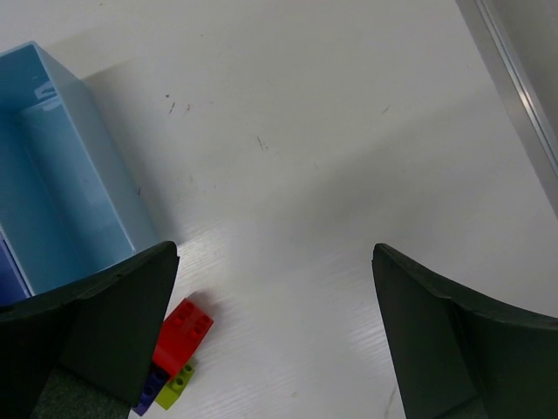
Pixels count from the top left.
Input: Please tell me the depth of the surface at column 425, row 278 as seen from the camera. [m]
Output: The surface at column 425, row 278 sits 0.102m from the camera.
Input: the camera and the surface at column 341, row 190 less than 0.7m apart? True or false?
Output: True
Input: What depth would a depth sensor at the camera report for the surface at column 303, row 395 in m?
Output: The depth of the surface at column 303, row 395 is 0.305m.
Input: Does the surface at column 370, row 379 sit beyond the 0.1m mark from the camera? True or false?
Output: True
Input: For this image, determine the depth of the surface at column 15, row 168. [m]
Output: The surface at column 15, row 168 sits 0.265m from the camera.
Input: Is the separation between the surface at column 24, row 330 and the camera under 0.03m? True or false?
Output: False
